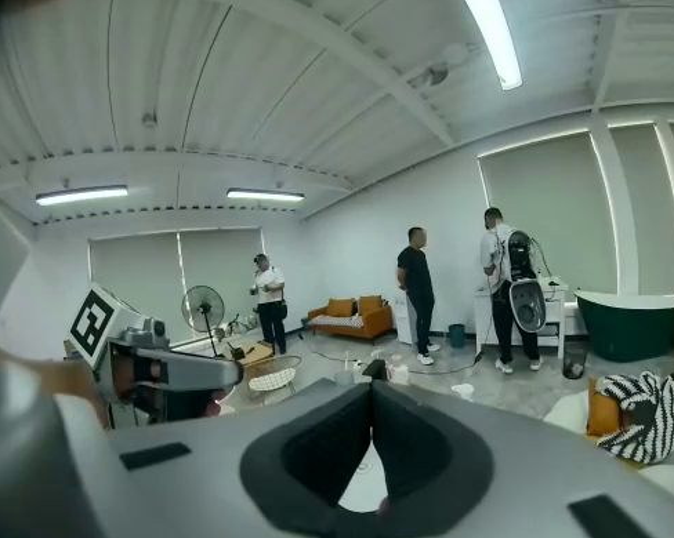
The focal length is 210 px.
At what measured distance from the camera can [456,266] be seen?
2537mm

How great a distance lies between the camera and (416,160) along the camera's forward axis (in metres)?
2.62

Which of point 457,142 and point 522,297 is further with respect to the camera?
point 457,142

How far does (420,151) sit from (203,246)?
4.13 metres

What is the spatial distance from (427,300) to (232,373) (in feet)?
7.51

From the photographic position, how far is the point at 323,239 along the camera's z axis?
4556 millimetres

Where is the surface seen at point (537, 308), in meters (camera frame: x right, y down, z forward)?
(1.595, 0.300, 1.187)

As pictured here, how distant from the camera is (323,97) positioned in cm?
161.8

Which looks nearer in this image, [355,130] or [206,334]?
[355,130]

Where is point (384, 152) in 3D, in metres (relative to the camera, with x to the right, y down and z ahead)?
(0.637, -1.687, 2.738)

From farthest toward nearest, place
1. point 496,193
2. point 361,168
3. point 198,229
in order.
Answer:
point 198,229 → point 361,168 → point 496,193

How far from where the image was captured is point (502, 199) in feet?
6.71

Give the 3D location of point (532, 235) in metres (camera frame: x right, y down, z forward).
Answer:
(2.273, -0.446, 1.808)

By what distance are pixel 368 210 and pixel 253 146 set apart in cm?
210.1

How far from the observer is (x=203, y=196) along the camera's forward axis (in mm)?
3248

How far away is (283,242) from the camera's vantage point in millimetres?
4684

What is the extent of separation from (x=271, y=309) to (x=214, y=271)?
1.64 m

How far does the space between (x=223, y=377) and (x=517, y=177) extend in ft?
10.15

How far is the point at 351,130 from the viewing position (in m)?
2.20

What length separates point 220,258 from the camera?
4.00 meters

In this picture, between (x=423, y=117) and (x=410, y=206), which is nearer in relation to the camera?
(x=423, y=117)

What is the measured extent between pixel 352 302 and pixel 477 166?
3.00m

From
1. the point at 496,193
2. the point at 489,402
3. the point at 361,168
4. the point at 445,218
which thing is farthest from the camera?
the point at 361,168
